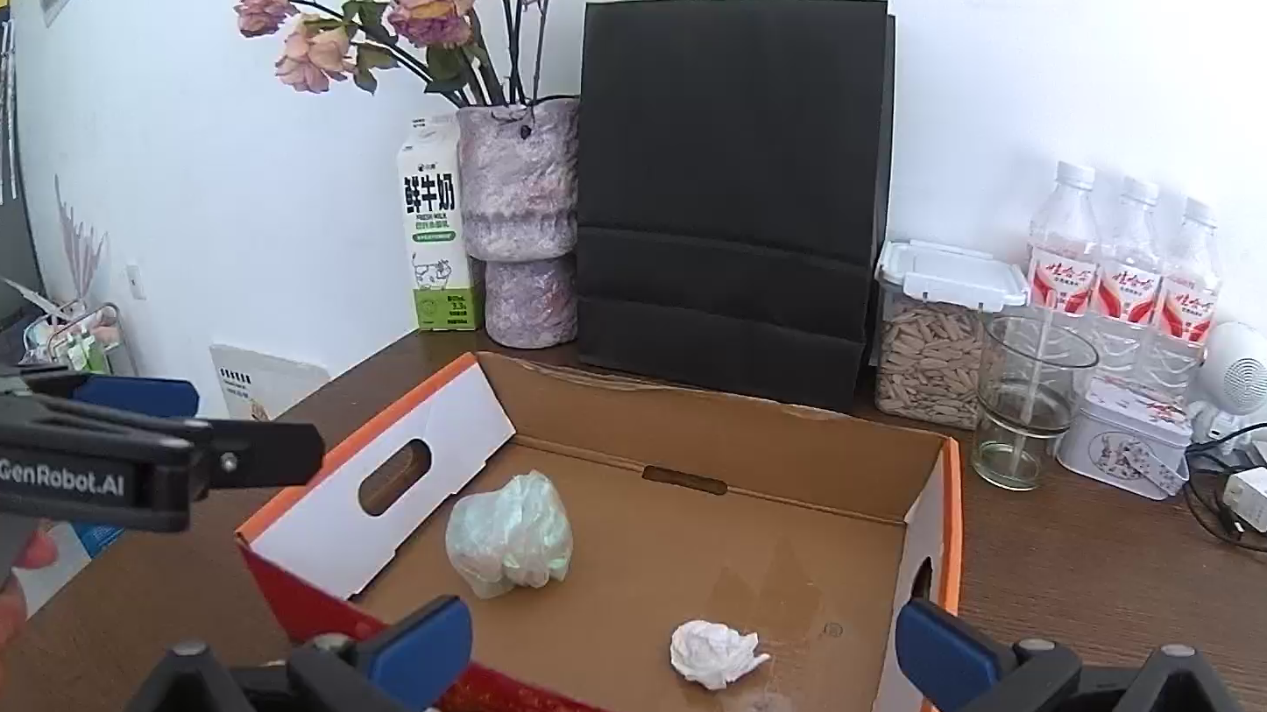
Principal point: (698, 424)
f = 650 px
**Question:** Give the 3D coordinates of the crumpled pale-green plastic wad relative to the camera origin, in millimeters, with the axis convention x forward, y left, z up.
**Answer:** (320, 88, -42)

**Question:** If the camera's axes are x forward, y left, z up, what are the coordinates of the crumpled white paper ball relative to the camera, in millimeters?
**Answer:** (302, -13, -98)

